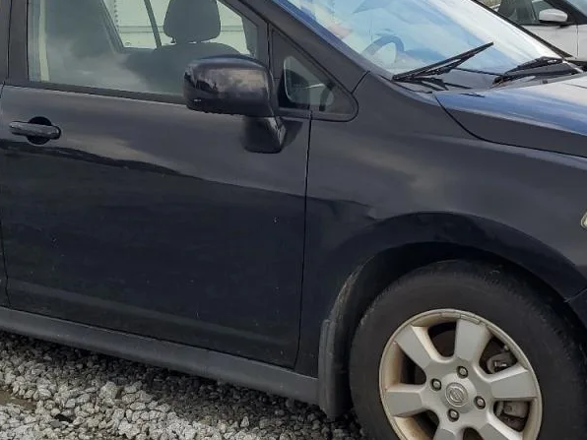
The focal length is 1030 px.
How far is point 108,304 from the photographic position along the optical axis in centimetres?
359

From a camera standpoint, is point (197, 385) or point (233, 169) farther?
point (197, 385)

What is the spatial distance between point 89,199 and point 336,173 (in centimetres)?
96

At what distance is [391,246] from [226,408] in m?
1.17

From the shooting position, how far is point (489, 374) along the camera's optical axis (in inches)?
111

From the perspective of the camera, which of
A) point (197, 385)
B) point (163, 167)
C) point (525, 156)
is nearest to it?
point (525, 156)

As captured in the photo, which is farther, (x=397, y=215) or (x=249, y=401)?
(x=249, y=401)

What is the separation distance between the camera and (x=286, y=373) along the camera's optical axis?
3234 mm

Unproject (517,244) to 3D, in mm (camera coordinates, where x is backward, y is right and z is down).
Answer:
(-2732, 597, 66)

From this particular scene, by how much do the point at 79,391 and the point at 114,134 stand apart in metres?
1.12

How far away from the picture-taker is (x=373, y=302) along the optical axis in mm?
3029

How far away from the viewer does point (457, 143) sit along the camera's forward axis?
9.45ft

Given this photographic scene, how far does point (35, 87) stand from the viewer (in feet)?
12.2

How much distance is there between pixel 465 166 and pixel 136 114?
118 cm

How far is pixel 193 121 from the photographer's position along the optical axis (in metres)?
3.31

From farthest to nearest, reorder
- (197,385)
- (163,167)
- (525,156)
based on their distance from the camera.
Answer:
(197,385) → (163,167) → (525,156)

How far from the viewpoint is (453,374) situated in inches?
113

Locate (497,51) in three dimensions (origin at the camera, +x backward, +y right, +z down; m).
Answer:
(-3.69, 0.73, -0.60)

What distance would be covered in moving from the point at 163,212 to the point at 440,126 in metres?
0.98

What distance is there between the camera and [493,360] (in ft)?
9.33

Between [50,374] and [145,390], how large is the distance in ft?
1.52

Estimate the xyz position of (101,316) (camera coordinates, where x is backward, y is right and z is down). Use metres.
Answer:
(-3.62, -0.67, 0.34)

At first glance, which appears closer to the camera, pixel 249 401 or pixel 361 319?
pixel 361 319
